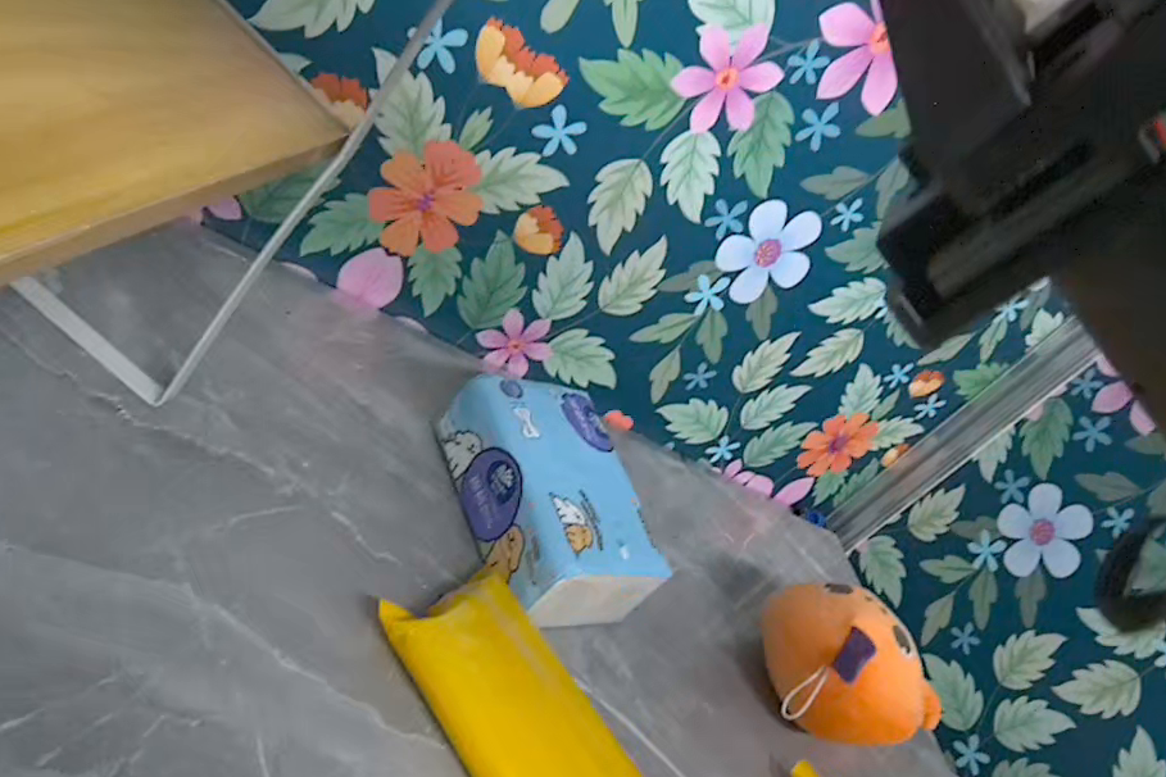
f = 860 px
Question: If the image were flipped only top to bottom, which side of the blue tissue pack would the orange plush toy be on, right or left?
A. left
B. right
Answer: B.

Question: Panning a tight window horizontally from the blue tissue pack toward the orange plush toy: is that a pan to the left or right?
A. left
B. right
Answer: B.

